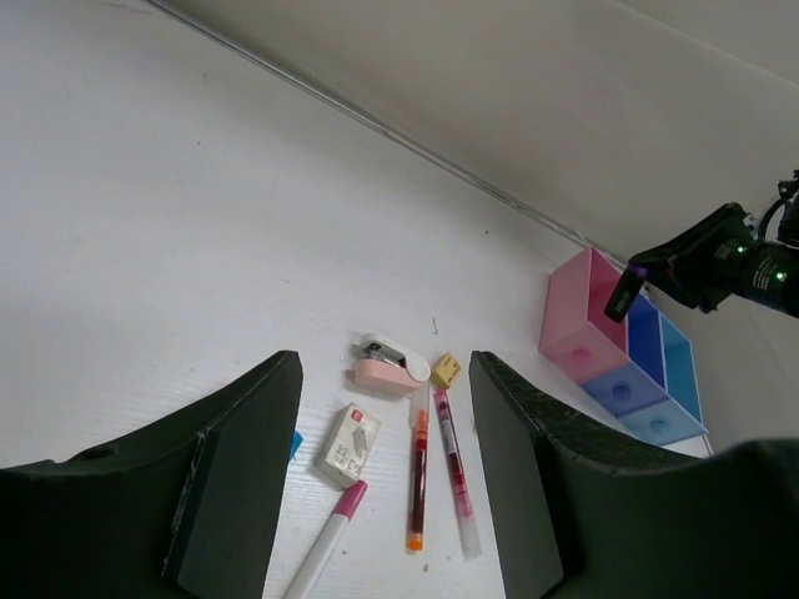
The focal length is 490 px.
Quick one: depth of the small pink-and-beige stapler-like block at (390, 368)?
0.402 m

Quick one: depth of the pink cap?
0.340 m

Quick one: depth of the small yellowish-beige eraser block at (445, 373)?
0.455 m

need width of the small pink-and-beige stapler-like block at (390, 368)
0.041 m

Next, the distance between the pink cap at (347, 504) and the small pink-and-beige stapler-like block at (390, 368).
0.111 m

